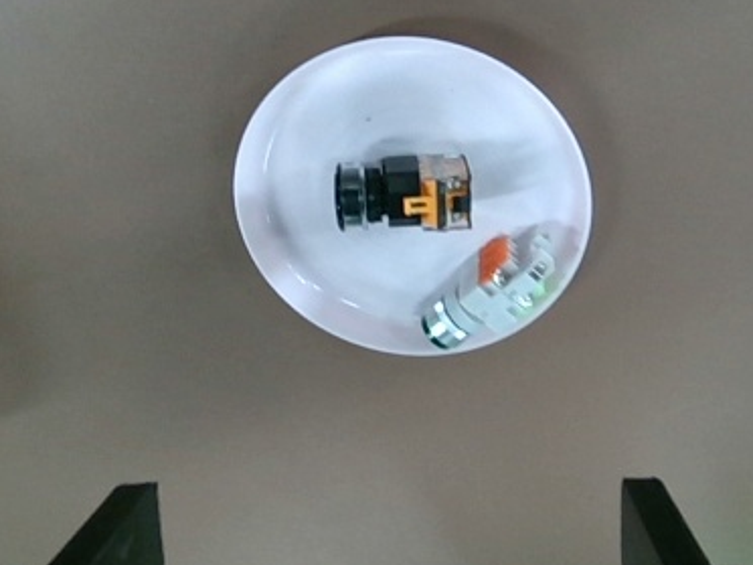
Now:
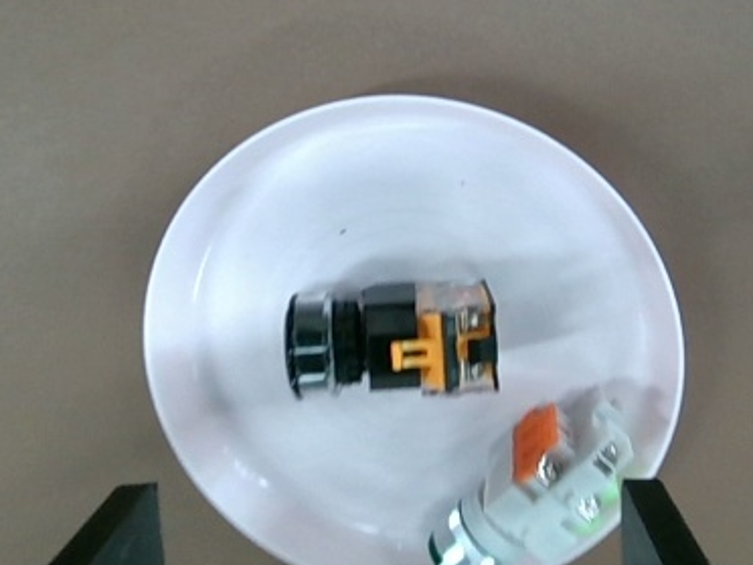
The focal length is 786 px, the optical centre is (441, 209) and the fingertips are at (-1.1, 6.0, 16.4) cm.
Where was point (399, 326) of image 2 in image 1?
[409, 187]
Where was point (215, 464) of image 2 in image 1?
[280, 270]
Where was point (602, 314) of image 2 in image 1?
[540, 179]
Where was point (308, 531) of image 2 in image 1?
[342, 313]
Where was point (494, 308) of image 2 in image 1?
[470, 177]
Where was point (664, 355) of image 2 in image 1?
[579, 207]
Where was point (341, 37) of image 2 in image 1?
out of view
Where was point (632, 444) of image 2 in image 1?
[555, 262]
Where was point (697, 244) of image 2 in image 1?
[604, 135]
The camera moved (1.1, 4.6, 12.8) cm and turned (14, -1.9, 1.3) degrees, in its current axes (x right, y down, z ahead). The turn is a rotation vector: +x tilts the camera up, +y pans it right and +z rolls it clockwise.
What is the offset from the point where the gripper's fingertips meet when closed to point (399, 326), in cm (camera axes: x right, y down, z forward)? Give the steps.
Same point in image 1: (409, 187)
Lens distortion: small
Corrected for the turn = (409, 187) rotated by (-14, 1.9, -1.3) degrees = (436, 382)
Shift in y = 382 - 326 = 56 px
Pixels from centre = 382 - 209 = 173 px
Depth = (focal length * move down - pixels from centre * move ahead) / shift = (786 * 4.6 - 173 * 12.8) / 56 = (3615.6 - 2214.4) / 56 = 1401.2 / 56 = 25.0 cm
Right of the camera = (x - centre x) * depth / focal length = (399 - 441) * 25.0 / 786 = -1.3 cm
Down from the camera = (y - centre y) * depth / focal length = (326 - 209) * 25.0 / 786 = 3.7 cm
Offset = (right, down, depth) - fingertips = (-1.3, 3.7, 25.0) - (-1.1, 6.0, 16.4) = (-0.2, -2.3, 8.6) cm
Between the fingers? no
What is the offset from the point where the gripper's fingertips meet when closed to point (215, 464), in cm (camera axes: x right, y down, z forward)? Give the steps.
Same point in image 1: (280, 270)
Lens distortion: small
Corrected for the turn = (280, 270) rotated by (-14, 1.9, -1.3) degrees = (303, 474)
Shift in x = 303 - 215 = 88 px
Pixels from centre = 303 - 441 = -138 px
Depth = (focal length * move right - pixels from centre * move ahead) / shift = (786 * 1.1 - (-138) * 12.8) / 88 = (864.6 - (-1766.4)) / 88 = 2631 / 88 = 29.9 cm
Right of the camera = (x - centre x) * depth / focal length = (215 - 441) * 29.9 / 786 = -8.6 cm
Down from the camera = (y - centre y) * depth / focal length = (464 - 209) * 29.9 / 786 = 9.7 cm
Offset = (right, down, depth) - fingertips = (-8.6, 9.7, 29.9) - (-1.1, 6.0, 16.4) = (-7.5, 3.7, 13.5) cm
Between the fingers? no
